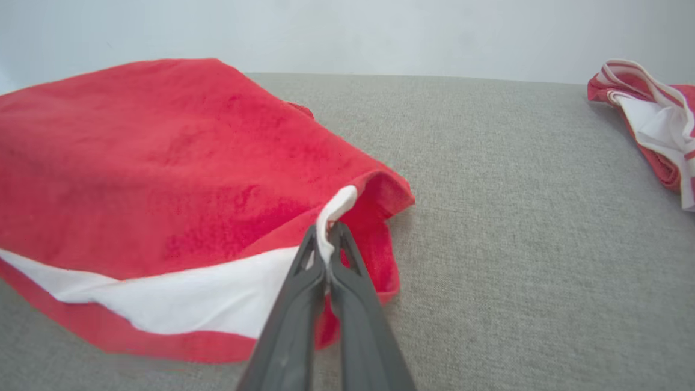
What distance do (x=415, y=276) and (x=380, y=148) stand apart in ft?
0.373

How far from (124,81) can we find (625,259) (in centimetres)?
31.2

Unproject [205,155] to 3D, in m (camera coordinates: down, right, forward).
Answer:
(-0.021, -0.075, 0.157)

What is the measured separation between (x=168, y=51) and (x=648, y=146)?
78.3cm

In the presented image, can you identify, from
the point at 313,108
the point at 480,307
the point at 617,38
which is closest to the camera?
the point at 480,307

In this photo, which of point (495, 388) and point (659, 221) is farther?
point (659, 221)

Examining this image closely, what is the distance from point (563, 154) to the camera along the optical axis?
0.717 ft

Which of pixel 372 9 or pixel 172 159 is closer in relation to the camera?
pixel 172 159

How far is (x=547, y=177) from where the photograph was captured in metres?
0.198

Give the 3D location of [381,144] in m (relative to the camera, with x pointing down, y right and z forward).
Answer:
(-0.039, 0.026, 0.235)

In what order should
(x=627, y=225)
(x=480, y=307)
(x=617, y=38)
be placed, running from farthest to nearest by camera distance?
(x=617, y=38)
(x=627, y=225)
(x=480, y=307)

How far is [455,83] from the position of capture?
34.5 cm

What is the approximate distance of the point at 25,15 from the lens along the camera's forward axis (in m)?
0.681

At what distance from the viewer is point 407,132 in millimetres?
248

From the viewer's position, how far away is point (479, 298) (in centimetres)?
13.9

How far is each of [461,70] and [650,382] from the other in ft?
1.658

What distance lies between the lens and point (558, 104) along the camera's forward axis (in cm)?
28.2

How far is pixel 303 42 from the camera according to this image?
0.564 meters

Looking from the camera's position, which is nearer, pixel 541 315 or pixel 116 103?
pixel 541 315

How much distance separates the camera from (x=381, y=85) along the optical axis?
34.4 centimetres

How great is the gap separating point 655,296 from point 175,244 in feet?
0.764

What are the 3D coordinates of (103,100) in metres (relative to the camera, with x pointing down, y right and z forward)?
(-0.060, -0.153, 0.181)

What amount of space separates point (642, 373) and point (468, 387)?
7.3 centimetres
